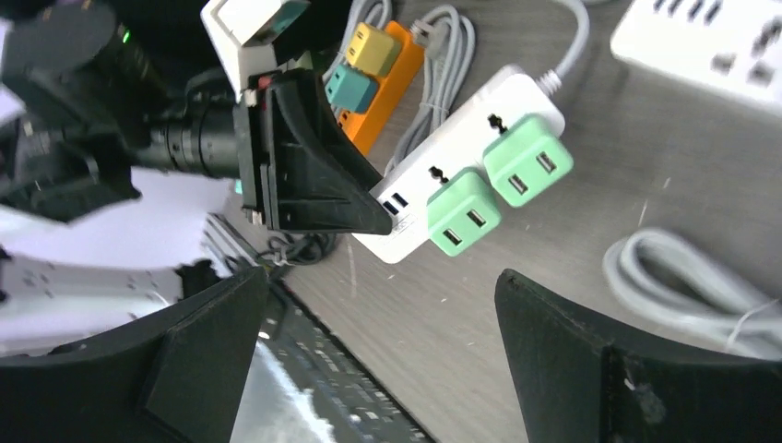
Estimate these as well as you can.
distance, fingertips to the white socket strip at <512, 97> (m): 0.146
depth reading for the orange strip at <362, 125> (m): 0.464
the orange strip at <362, 125> horizontal side vs hand: left
